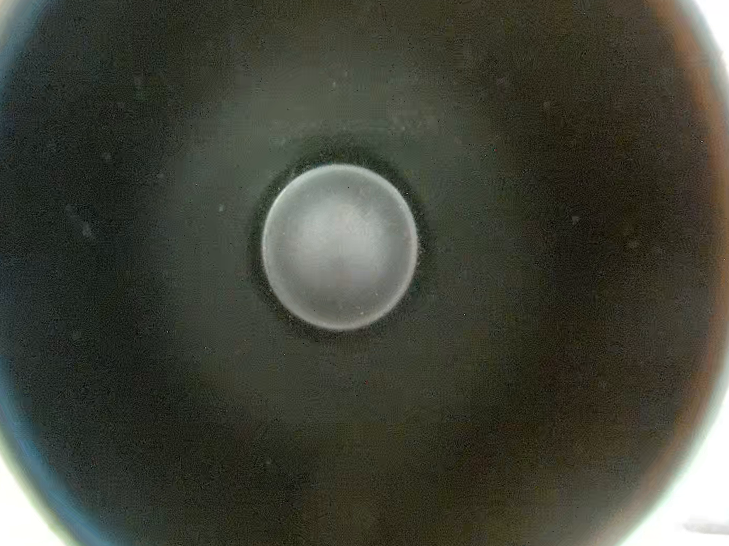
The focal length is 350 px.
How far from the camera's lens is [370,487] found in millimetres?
78

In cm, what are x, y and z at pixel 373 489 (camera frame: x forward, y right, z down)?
(7.7, 0.2, 4.3)

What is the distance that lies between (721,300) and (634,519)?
3.3 centimetres

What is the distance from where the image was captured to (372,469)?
8.2 centimetres

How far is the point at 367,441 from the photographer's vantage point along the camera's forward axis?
3.58 inches

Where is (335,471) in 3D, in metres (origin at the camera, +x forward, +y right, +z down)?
(0.083, -0.007, 0.043)

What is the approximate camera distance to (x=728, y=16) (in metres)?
0.155

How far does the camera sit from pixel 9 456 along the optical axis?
1.77 inches

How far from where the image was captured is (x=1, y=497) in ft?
0.460

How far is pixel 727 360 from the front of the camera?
0.183 ft

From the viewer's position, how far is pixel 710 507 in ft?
0.527
